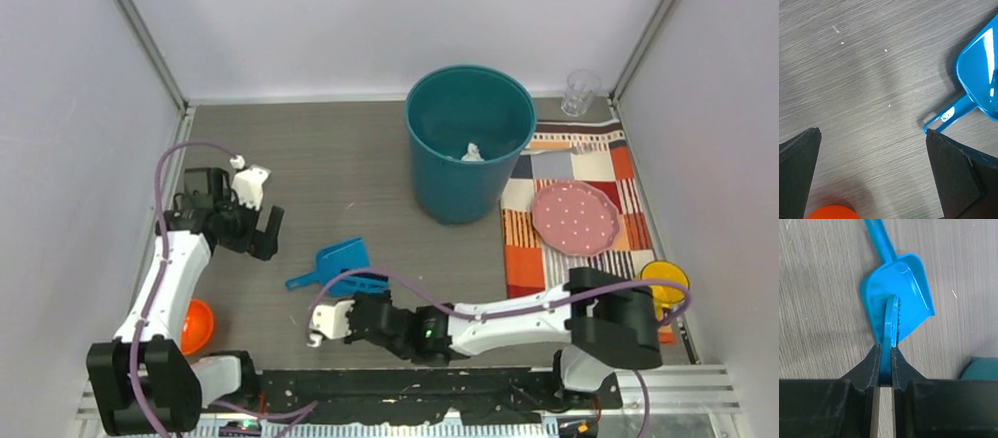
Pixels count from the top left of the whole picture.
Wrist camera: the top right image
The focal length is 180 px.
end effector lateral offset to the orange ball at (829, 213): 2.5in left.
